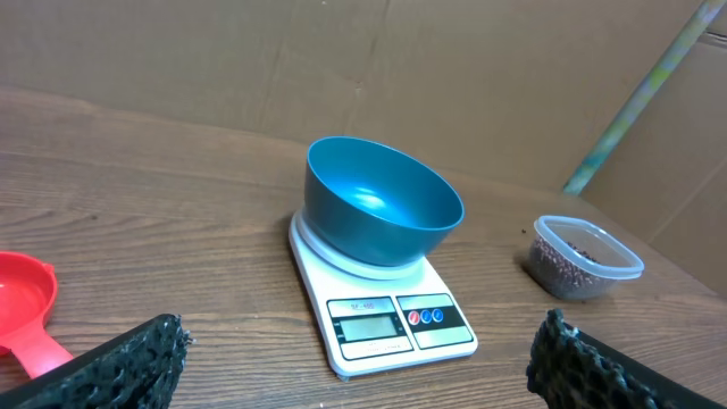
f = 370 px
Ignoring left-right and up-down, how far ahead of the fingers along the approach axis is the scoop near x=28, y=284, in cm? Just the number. 11.8
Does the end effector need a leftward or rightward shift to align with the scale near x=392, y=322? right
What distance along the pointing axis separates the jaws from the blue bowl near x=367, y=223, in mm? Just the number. 200
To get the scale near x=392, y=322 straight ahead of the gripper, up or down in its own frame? down
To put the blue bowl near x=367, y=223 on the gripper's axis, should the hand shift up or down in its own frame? down
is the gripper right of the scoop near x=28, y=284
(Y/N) Y
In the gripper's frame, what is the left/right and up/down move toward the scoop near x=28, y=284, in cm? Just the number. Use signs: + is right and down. (-21.7, 7.8)
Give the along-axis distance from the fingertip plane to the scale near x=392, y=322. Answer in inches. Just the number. 7.0
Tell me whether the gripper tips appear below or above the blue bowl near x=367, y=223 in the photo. below
